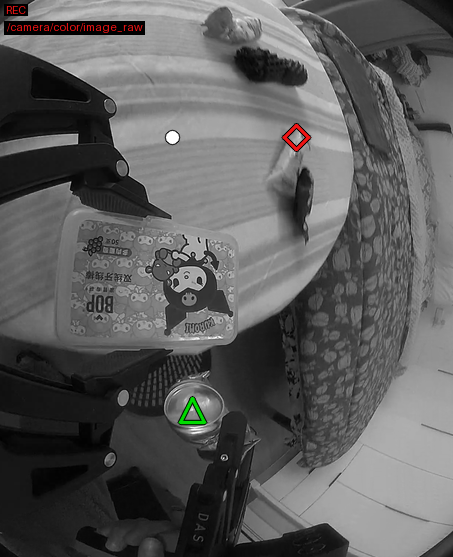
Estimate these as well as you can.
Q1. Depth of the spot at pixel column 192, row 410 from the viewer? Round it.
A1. 0.15 meters, roughly.

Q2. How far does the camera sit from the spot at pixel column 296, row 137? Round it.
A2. Close to 0.22 meters.

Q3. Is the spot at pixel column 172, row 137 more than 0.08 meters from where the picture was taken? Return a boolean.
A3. True

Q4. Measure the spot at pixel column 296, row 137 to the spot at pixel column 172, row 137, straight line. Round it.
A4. That's roughly 0.15 meters.

